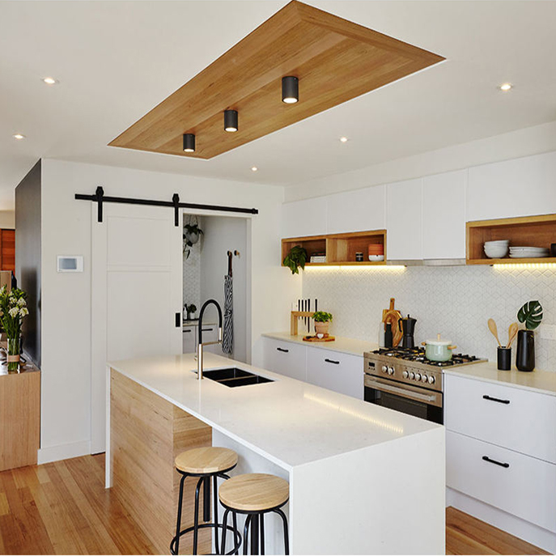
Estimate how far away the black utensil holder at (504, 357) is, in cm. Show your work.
Edges: (504, 346), (504, 370)
Real size ≈ 16.6 cm
Apparent size = 370 - 346 = 24 px
Focal length ≈ 510 px
Depth = focal length × real size / apparent size = 510 × 16.6 / 24 = 352.8 cm
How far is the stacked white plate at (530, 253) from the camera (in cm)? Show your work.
Edges: (509, 252), (548, 252)
Real size ≈ 25.5 cm
Apparent size = 548 - 509 = 39 px
Depth = focal length × real size / apparent size = 510 × 25.5 / 39 = 333.5 cm
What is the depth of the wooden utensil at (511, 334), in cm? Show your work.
Edges: (515, 322), (508, 347)
Real size ≈ 18.1 cm
Apparent size = √((515 - 508)² + (347 - 322)²) = 26 px
Depth = focal length × real size / apparent size = 510 × 18.1 / 26 = 355.0 cm
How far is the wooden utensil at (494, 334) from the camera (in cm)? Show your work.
Edges: (489, 318), (499, 347)
Real size ≈ 21.7 cm
Apparent size = √((499 - 489)² + (347 - 318)²) = 31 px
Depth = focal length × real size / apparent size = 510 × 21.7 / 31 = 357.0 cm
